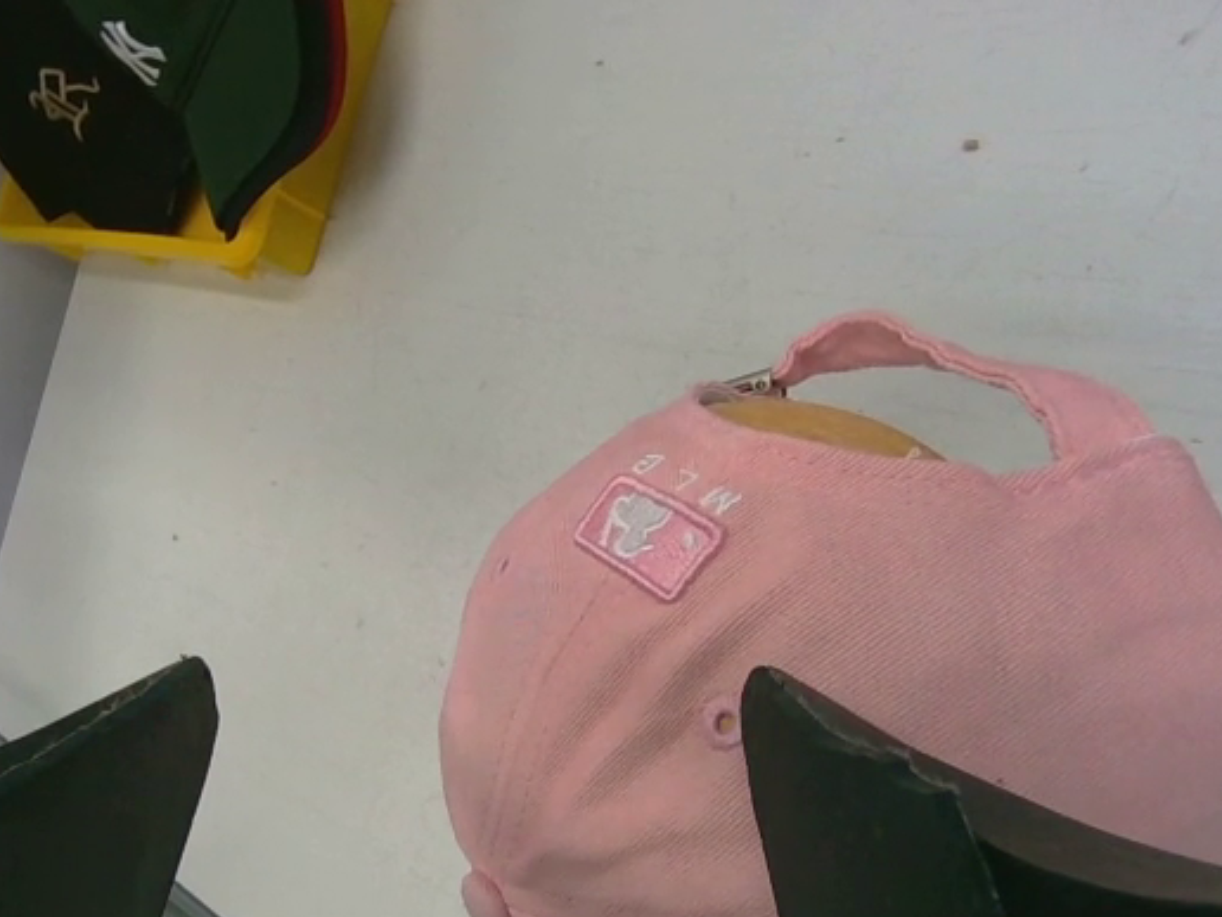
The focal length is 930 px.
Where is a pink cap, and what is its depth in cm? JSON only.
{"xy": [1052, 629], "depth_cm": 14.6}
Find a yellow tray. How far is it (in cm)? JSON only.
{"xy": [280, 235], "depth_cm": 57.5}
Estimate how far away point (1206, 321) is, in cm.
31.9
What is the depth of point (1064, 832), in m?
0.082
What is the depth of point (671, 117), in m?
0.461
